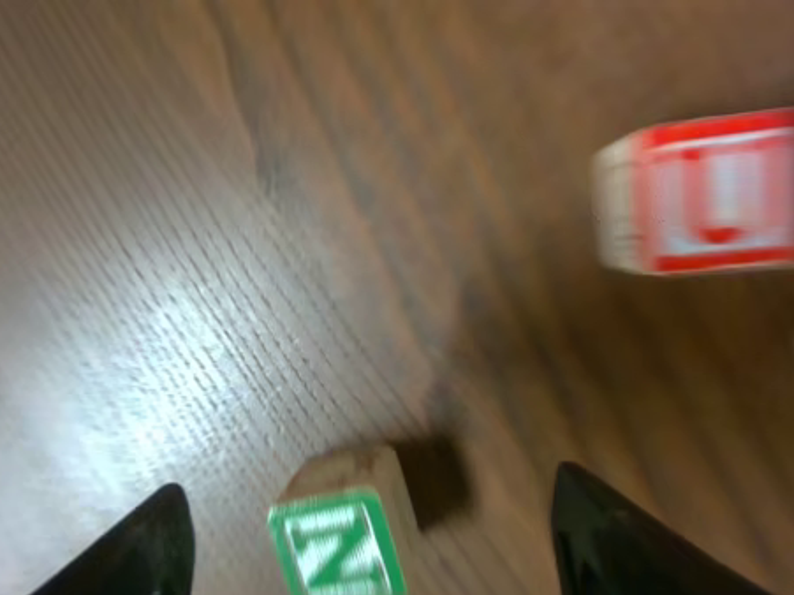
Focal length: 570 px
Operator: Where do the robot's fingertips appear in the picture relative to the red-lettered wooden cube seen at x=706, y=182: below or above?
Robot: below
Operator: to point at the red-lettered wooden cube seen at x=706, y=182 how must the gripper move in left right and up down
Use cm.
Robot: 6.9 right and 4.8 up
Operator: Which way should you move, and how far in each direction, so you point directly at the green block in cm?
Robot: 0.6 left and 3.6 down
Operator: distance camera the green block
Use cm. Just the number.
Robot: 13.9
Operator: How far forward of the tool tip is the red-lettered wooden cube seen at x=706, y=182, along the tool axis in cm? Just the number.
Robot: 4.1
